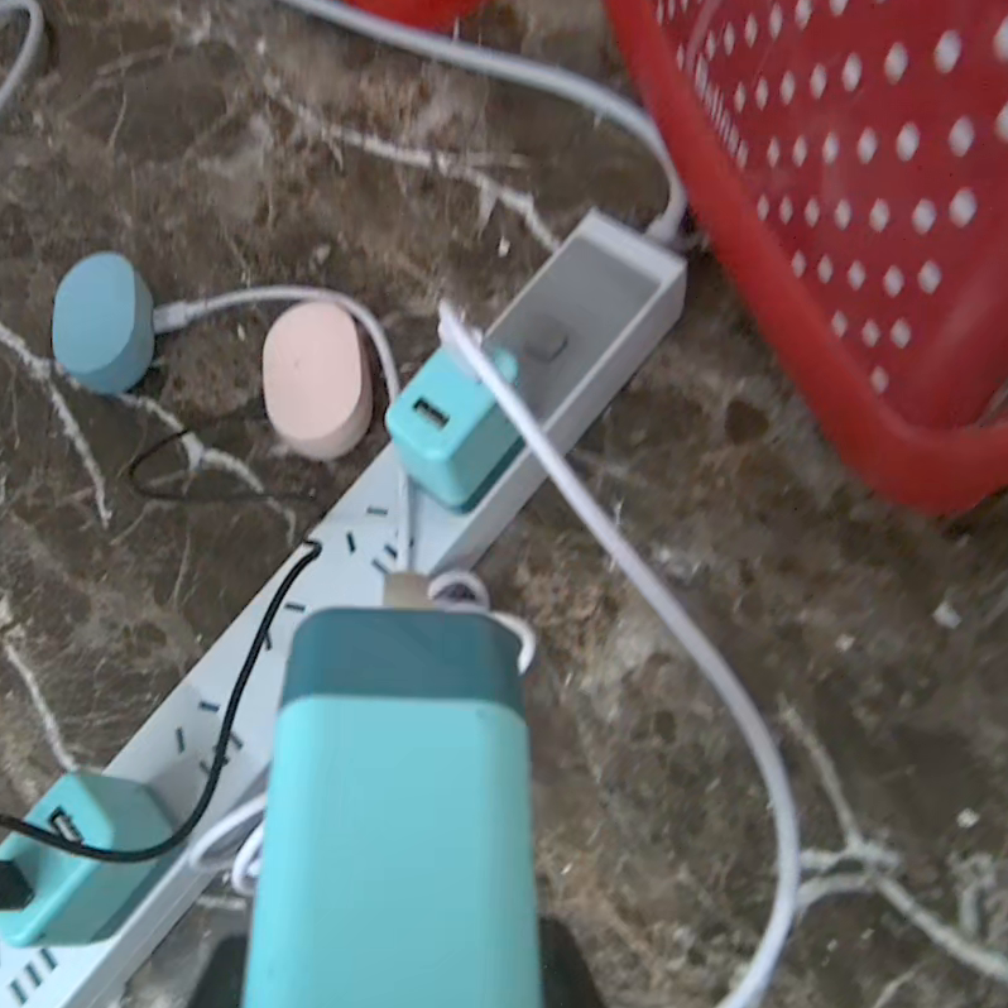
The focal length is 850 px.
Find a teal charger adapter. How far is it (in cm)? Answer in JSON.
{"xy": [449, 427], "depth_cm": 25.0}
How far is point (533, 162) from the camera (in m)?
0.38
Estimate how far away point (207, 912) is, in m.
0.29
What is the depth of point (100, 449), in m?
0.38
